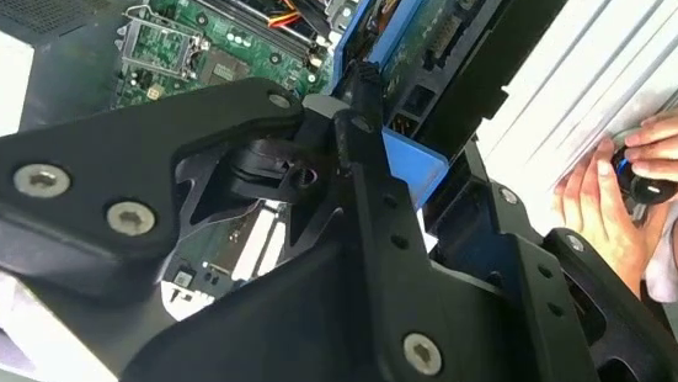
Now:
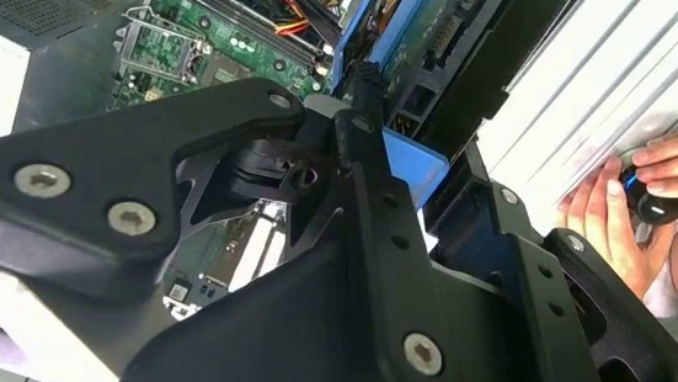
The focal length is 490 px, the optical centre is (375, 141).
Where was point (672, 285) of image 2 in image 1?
[676, 268]
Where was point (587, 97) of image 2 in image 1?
[578, 80]
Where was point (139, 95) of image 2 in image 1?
[141, 92]
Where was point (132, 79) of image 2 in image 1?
[134, 77]
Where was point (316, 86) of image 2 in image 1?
[312, 78]
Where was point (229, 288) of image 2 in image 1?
[232, 278]
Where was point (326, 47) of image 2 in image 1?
[319, 38]
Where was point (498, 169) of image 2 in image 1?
[493, 156]
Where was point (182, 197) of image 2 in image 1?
on the gripper
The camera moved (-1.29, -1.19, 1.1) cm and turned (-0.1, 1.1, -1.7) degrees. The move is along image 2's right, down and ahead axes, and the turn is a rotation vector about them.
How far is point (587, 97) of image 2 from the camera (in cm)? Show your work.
Match in image 1: (578, 80)
Lens distortion: small
Corrected for the turn = (578, 80) rotated by (0.1, -1.1, 1.7) degrees = (569, 85)
Parallax in x = 569 - 587 = -18 px
Pixels from centre = 569 - 375 = 194 px
Depth = (focal length × move right - pixels from centre × move ahead) / parallax = (490 × (-1.29) - 194 × 1.1) / (-18) = (-632.1 - 213.4) / (-18) = -845.5 / (-18) = 47.0 cm
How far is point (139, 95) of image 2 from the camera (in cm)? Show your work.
Match in image 1: (141, 92)
Lens distortion: small
Corrected for the turn = (141, 92) rotated by (0.1, -1.1, 1.7) degrees = (131, 84)
Parallax in y = 84 - 95 = -11 px
Pixels from centre = 84 - 141 = -57 px
Depth = (focal length × move down - pixels from centre × move ahead) / parallax = (490 × (-1.19) - (-57) × 1.1) / (-11) = (-583.1 - (-62.7)) / (-11) = -520.4 / (-11) = 47.3 cm
